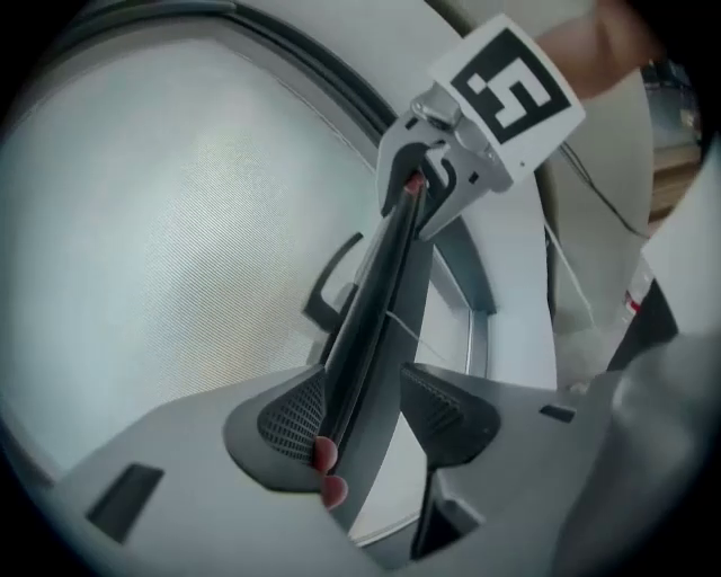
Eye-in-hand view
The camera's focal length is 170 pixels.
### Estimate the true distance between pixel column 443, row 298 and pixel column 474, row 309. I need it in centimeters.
Around 30.5 centimeters, point to point.

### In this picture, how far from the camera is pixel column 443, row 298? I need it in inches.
22.6 inches from the camera.

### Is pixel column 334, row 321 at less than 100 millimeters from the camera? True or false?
false

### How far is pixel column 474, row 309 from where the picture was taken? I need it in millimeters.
I'd say 728 millimeters.

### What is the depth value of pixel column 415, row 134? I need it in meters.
It's roughly 0.117 meters from the lens.

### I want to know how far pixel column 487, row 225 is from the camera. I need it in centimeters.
I'd estimate 45.0 centimeters.

